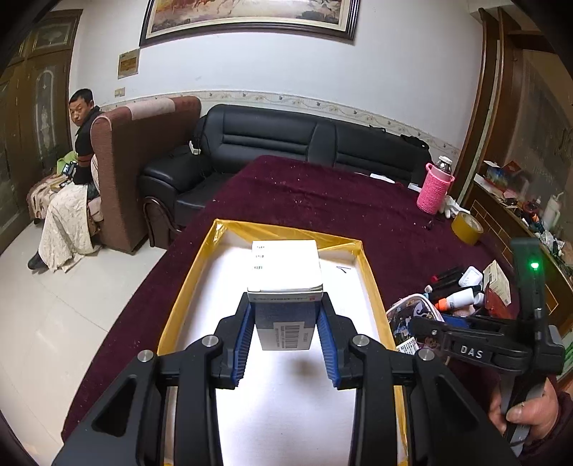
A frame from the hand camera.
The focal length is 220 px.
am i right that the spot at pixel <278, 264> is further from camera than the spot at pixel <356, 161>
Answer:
no
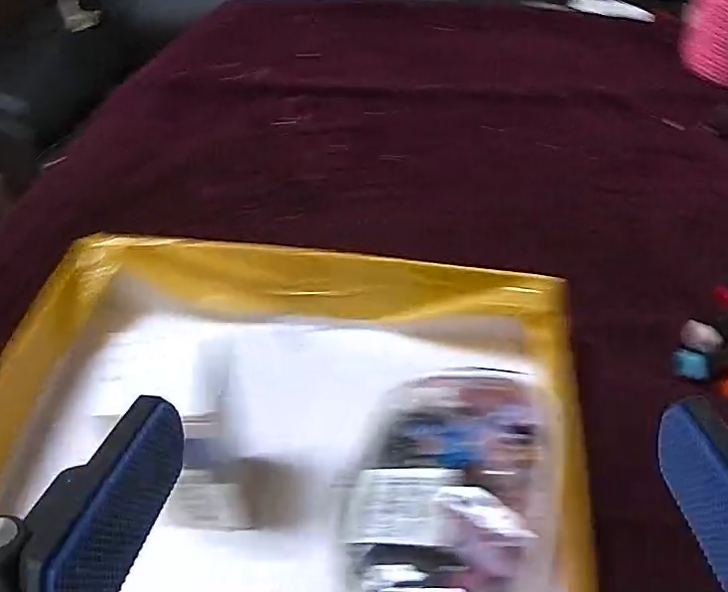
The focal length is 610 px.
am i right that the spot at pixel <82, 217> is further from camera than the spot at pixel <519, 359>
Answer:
yes
